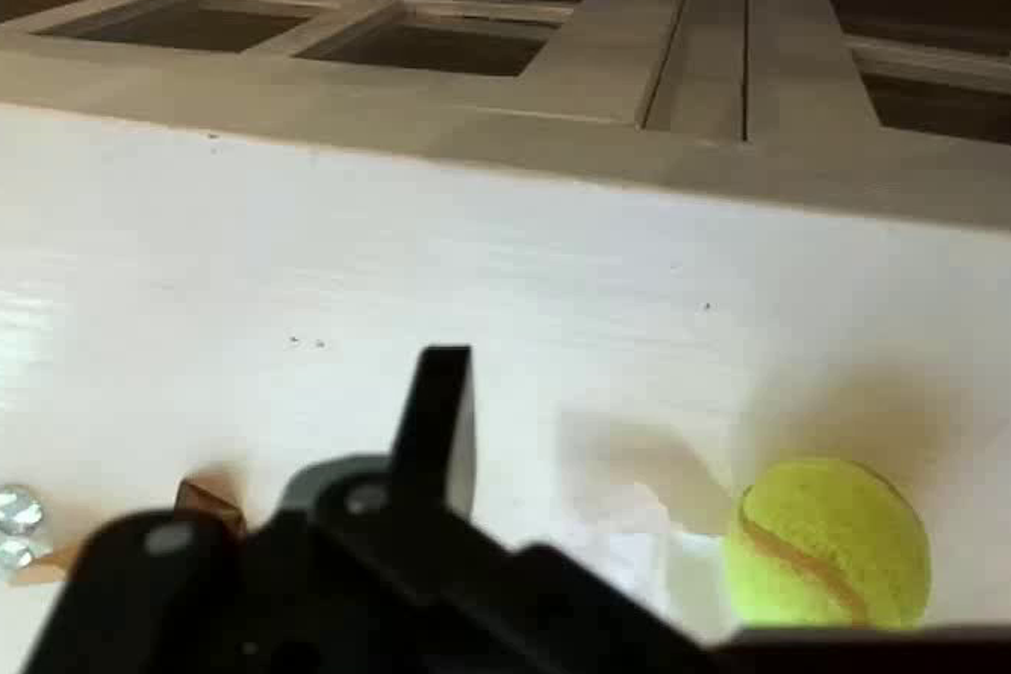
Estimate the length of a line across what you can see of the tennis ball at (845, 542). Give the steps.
True size ≈ 6.4 cm
Endpoints: (721, 541), (929, 543)
Size in pixels = √((929 − 721)² + (543 − 541)²) = 208 px
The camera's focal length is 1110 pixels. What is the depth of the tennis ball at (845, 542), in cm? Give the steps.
Depth = focal length × true size / size in pixels = 1110 × 6.4 / 208 = 34.2 cm
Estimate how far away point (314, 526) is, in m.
0.112
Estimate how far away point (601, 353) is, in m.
0.367
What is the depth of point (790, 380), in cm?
36.1
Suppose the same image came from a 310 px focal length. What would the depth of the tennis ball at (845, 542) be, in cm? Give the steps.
Depth = focal length × true size / size in pixels = 310 × 6.4 / 208 = 9.5 cm
